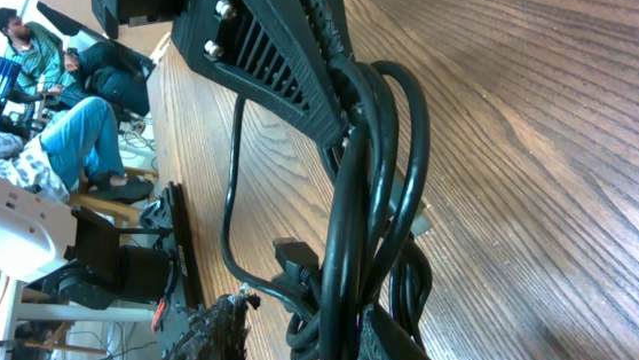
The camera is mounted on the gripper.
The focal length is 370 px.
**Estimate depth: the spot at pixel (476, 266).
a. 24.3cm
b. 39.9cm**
a.

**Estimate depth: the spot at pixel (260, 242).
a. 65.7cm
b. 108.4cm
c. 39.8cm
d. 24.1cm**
c.

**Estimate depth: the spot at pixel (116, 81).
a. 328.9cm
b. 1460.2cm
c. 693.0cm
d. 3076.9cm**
a.

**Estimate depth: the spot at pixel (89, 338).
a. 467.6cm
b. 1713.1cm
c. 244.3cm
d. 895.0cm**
c.

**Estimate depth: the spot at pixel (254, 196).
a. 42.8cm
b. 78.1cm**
a.

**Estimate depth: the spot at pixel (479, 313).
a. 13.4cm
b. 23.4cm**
b.

